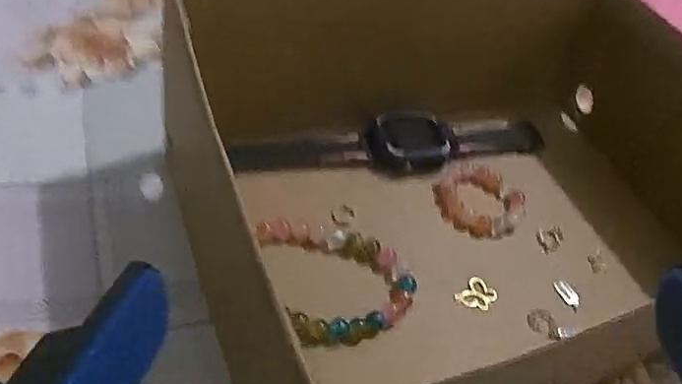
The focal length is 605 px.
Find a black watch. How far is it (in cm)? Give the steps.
Position in the image: (405, 135)
Edges: (384, 113), (387, 176)
Apparent size = √((387 − 384)² + (176 − 113)²) = 63 px
Actual size ≈ 4.0 cm
Depth = focal length × actual size / apparent size = 605 × 4.0 / 63 = 38.4 cm
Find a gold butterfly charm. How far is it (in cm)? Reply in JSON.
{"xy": [476, 296], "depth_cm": 30.6}
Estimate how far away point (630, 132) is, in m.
0.402
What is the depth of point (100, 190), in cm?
29.6
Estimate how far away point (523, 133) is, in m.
0.418
